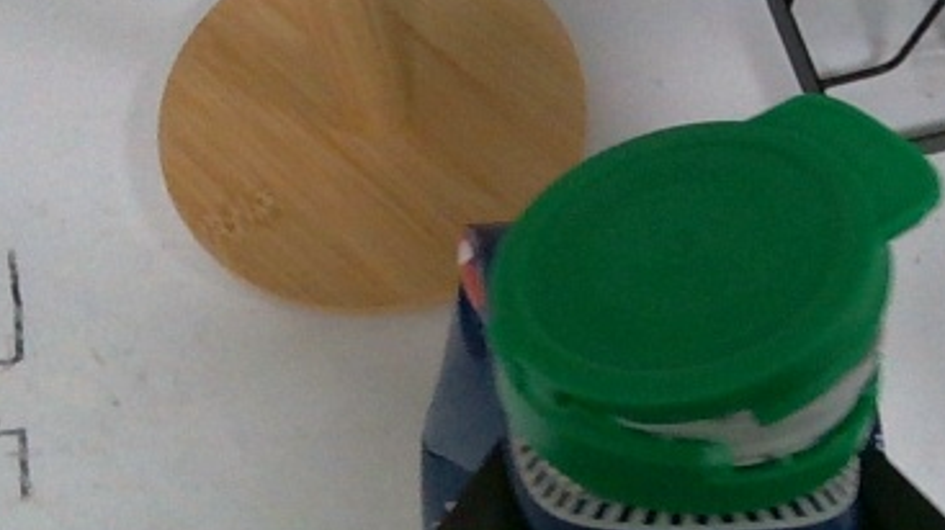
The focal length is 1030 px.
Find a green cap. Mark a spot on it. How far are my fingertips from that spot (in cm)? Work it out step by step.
Where the fingertips would meet: pixel (659, 420), depth ≈ 10.2 cm
Green cap: pixel (699, 276), depth ≈ 7.1 cm
Ahead = object depth - fingertip depth = 7.1 - 10.2 = -3.1 cm
Right of the fingertips ≈ 0.0 cm
Down from the fingertips ≈ -1.6 cm
Straight-line distance = sqrt(ahead^2 + right^2 + down^2) = sqrt((-3.1)^2 + 0.0^2 + (-1.6)^2) = 3.5 cm
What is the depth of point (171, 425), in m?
0.277
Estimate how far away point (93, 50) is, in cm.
32.4
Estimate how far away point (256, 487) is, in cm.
27.1
